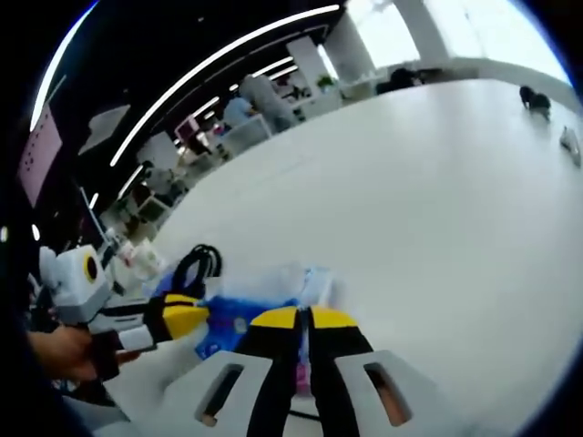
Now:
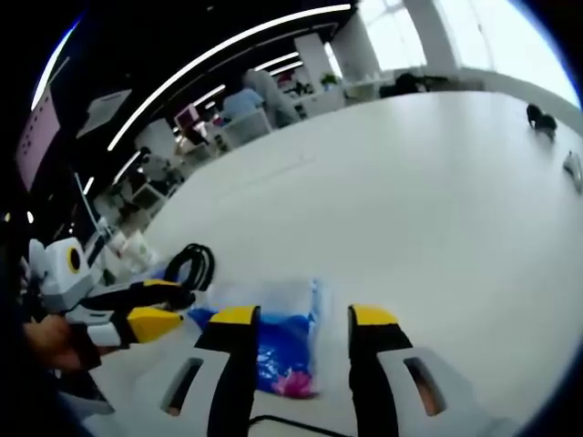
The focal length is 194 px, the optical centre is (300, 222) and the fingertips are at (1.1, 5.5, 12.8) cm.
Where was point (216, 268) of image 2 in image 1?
[223, 266]
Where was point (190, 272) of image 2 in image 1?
[198, 272]
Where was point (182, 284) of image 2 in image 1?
[190, 284]
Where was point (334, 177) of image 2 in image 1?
[333, 172]
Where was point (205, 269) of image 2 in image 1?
[212, 268]
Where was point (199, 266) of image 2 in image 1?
[207, 266]
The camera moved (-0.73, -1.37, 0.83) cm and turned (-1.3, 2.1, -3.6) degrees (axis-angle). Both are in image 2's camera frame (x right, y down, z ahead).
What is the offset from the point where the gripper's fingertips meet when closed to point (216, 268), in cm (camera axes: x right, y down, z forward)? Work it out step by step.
Same point in image 1: (223, 266)
Lens distortion: too large to triangulate
Estimated depth ≈ 26.7 cm
Right of the camera ≈ -12.6 cm
Down from the camera ≈ 6.9 cm
From the fingertips = (right, down, depth) − fingertips = (-12.6, 6.9, 26.7) − (1.1, 5.5, 12.8) = (-13.7, 1.4, 13.9) cm
If I closed now, would that point be between the fingertips? no
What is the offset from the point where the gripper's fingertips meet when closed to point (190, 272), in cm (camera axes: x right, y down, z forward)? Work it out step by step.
Same point in image 1: (198, 272)
Lens distortion: too large to triangulate
Estimated depth ≈ 24.2 cm
Right of the camera ≈ -15.8 cm
Down from the camera ≈ 7.3 cm
From the fingertips = (right, down, depth) − fingertips = (-15.8, 7.3, 24.2) − (1.1, 5.5, 12.8) = (-16.9, 1.8, 11.4) cm
If I closed now, would that point be between the fingertips? no
